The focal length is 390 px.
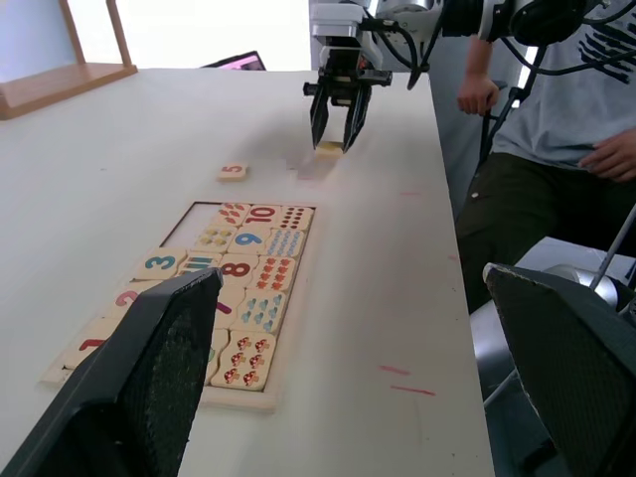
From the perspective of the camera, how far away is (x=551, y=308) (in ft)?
0.25

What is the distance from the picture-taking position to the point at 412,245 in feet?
0.99

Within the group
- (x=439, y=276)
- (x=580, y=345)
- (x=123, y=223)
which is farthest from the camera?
(x=123, y=223)

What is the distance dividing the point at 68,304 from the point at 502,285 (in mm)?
259

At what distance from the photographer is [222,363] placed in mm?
209

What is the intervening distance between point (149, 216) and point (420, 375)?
0.851 ft

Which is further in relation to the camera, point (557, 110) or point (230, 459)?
point (557, 110)

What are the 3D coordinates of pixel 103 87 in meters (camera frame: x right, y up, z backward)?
(-0.393, 0.280, -0.716)

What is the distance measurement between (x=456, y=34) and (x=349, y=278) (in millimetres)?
303

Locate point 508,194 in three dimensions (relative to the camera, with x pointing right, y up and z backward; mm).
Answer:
(434, 102, -879)

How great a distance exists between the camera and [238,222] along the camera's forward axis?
1.067 feet

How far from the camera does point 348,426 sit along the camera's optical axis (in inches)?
7.21

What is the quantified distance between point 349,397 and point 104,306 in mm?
163

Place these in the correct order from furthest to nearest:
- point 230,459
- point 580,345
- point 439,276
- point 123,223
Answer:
point 123,223
point 439,276
point 230,459
point 580,345

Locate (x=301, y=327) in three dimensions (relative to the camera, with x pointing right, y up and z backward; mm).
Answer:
(-9, -52, -234)

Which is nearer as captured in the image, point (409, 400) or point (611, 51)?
point (409, 400)

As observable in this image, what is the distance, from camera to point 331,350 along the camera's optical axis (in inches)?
8.66

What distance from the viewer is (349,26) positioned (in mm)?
352

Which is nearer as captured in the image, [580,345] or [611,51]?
[580,345]

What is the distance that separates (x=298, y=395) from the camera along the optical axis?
197 mm

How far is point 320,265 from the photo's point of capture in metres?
0.28

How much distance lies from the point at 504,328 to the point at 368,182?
307 mm

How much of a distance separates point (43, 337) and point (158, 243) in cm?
10.2
